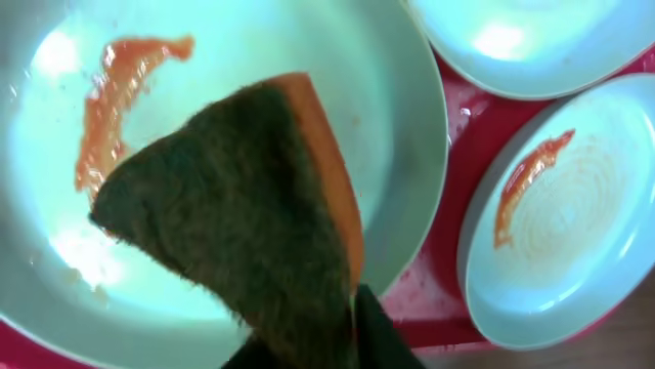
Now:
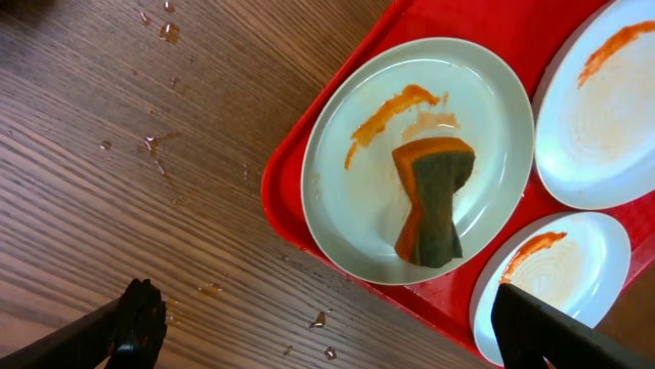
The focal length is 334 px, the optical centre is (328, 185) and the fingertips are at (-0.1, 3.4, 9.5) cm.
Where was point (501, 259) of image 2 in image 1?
[478, 218]
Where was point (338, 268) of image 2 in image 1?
out of view
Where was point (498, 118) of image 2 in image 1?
[331, 14]
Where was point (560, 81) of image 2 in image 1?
out of view
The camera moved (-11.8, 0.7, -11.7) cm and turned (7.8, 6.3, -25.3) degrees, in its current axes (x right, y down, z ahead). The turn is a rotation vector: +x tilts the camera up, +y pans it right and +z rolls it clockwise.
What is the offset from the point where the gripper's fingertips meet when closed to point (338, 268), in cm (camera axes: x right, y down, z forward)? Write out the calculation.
Match in image 1: out of view, so can't triangulate
Depth ~ 25.2 cm
Right of the camera = (x - centre x) * depth / focal length = (338 - 328) * 25.2 / 334 = 0.8 cm
Down from the camera = (y - centre y) * depth / focal length = (268 - 185) * 25.2 / 334 = 6.3 cm
From the fingertips = (right, down, depth) - fingertips = (0.8, 6.3, 25.2) - (-0.1, 3.4, 9.5) = (0.9, 2.9, 15.7) cm
Between the fingers? no
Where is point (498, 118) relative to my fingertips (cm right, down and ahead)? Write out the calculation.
Match in image 1: (331, 14)
Lens distortion: small
Corrected for the turn = (331, 14) rotated by (-7.8, -6.3, 25.3) degrees = (355, 76)
Parallax in x = 355 - 498 = -143 px
Pixels from centre = 355 - 328 = 27 px
Depth = (focal length * move right - pixels from centre * move ahead) / parallax = (334 * (-11.8) - 27 * (-11.7)) / (-143) = (-3941.2 - (-315.9)) / (-143) = -3625.3 / (-143) = 25.4 cm
Right of the camera ~ 13.2 cm
Down from the camera ~ -5.1 cm
From the fingertips = (right, down, depth) - fingertips = (13.2, -5.1, 25.4) - (-0.1, 3.4, 9.5) = (13.3, -8.5, 15.9) cm
Between the fingers? no
